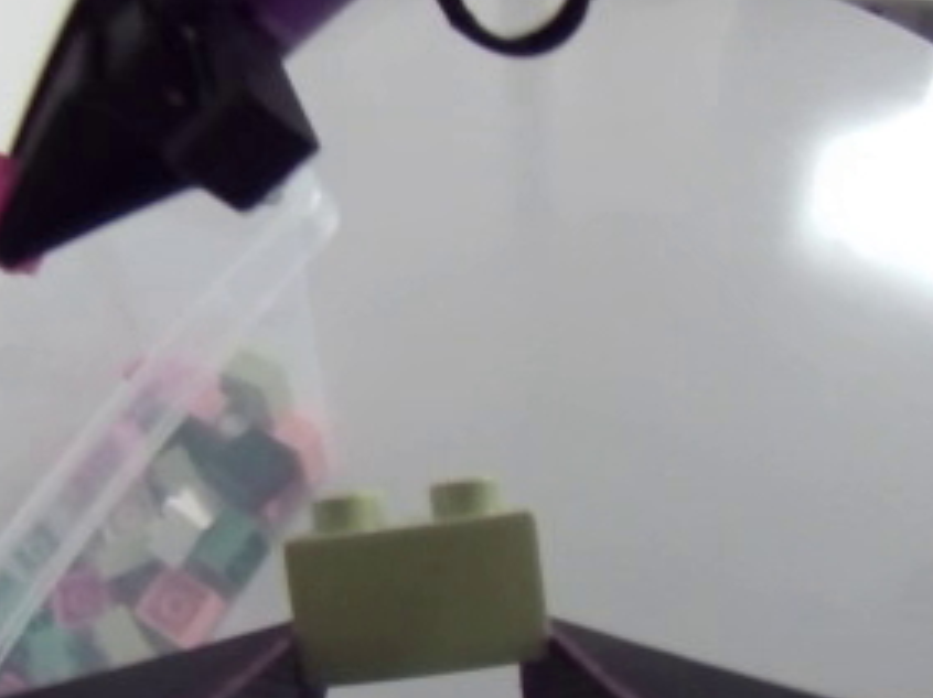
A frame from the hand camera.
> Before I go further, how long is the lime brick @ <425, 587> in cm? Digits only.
3.3
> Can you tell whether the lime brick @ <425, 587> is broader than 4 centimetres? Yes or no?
no
